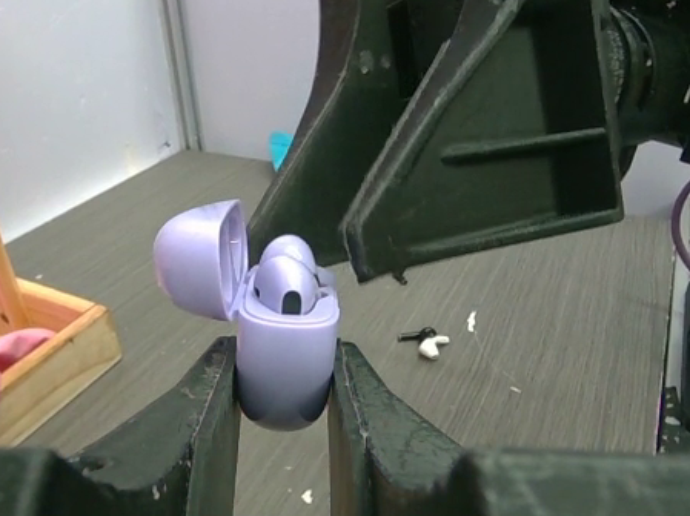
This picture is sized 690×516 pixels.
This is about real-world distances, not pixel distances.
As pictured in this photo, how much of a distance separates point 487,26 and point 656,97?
0.07 meters

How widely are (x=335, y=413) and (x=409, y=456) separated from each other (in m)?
0.03

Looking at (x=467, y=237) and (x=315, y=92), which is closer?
(x=467, y=237)

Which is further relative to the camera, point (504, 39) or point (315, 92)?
point (315, 92)

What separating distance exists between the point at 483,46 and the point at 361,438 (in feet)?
0.33

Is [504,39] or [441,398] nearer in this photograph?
[504,39]

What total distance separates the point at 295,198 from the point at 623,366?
0.41 m

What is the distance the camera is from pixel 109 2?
821mm

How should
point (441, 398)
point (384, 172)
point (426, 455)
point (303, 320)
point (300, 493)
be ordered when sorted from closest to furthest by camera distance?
point (426, 455) → point (303, 320) → point (384, 172) → point (300, 493) → point (441, 398)

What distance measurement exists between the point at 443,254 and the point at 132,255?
58.8cm

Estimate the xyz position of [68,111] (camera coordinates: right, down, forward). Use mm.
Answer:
(-373, -199, 789)

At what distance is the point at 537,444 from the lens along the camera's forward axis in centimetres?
42.2

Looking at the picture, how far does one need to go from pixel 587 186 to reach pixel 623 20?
0.05 m

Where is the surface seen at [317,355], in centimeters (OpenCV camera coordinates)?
(-0.5, 1.9, 11.4)

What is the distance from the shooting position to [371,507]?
0.223ft

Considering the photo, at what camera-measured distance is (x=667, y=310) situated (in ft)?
1.84

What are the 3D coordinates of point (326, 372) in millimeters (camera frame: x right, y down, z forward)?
(-4, 23, 118)

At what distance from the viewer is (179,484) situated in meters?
0.06

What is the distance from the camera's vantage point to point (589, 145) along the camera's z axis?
0.535 ft

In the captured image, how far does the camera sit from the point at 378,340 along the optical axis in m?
0.53

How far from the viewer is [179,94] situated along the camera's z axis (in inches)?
38.31

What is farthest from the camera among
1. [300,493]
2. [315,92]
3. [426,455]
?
[300,493]

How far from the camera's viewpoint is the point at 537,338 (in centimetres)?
52.6
